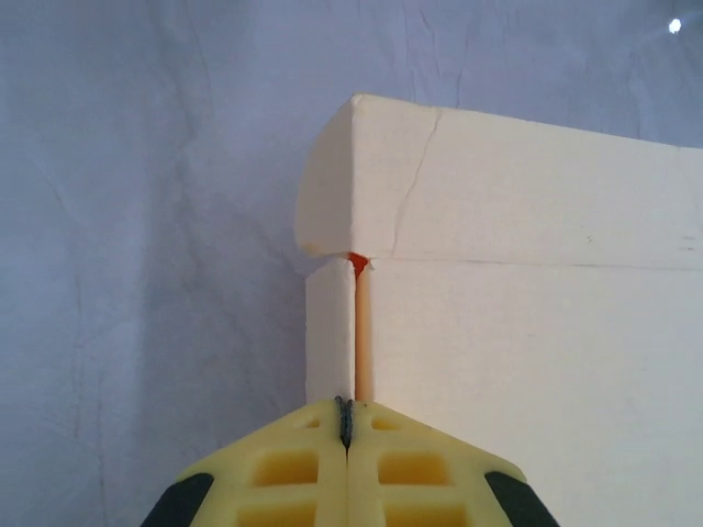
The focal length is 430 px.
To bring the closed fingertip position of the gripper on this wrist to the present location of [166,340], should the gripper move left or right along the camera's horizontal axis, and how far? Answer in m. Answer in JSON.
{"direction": "left", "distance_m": 0.064}

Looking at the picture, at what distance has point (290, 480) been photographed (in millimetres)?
71

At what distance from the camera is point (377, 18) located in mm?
231

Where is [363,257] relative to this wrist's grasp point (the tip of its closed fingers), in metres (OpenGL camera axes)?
(0.003, 0.037, -0.007)

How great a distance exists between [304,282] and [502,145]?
0.298 ft

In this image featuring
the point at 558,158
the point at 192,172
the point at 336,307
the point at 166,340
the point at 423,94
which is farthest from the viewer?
the point at 423,94

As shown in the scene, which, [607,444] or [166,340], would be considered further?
[166,340]

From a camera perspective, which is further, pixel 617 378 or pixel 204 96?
pixel 204 96

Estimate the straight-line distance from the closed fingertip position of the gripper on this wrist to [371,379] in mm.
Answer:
12

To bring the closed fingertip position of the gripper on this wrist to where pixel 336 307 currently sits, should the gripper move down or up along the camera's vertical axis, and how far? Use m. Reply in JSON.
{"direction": "up", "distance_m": 0.025}

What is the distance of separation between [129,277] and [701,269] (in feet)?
0.620

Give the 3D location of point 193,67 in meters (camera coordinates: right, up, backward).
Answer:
(-0.068, 0.089, -0.192)

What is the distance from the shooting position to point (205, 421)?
0.148 meters

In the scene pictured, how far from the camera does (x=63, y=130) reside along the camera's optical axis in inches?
6.60

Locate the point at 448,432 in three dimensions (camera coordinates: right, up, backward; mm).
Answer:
(24, -39, -100)

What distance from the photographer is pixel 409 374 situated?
0.099 metres

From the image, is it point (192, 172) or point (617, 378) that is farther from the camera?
point (192, 172)

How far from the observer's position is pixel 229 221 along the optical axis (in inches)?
6.80

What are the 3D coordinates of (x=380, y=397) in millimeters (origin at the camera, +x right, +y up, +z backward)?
(8, -30, -97)

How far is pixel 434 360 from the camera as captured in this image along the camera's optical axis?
10.2 centimetres

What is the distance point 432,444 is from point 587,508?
0.229ft

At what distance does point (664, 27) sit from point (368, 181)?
1.074 feet

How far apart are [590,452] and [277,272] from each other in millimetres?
118

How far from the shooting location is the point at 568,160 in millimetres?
120

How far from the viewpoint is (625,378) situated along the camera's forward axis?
0.384 feet

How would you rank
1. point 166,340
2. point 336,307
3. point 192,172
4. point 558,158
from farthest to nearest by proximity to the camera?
point 192,172 → point 166,340 → point 558,158 → point 336,307

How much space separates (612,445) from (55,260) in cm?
18.5
